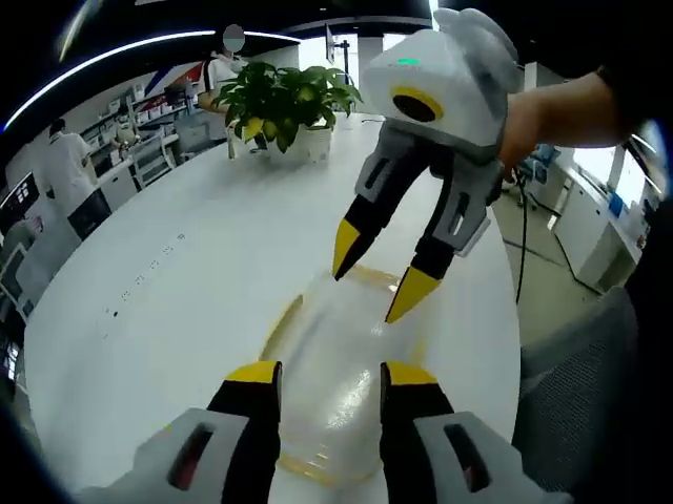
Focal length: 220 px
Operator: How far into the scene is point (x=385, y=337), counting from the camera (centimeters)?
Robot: 23.2cm
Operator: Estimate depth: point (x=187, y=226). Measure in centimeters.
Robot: 40.1cm
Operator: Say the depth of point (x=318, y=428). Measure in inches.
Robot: 6.4in
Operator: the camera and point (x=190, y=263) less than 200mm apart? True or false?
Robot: False
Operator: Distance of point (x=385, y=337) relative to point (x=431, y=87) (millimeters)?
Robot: 230mm
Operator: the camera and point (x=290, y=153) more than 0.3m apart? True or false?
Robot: True
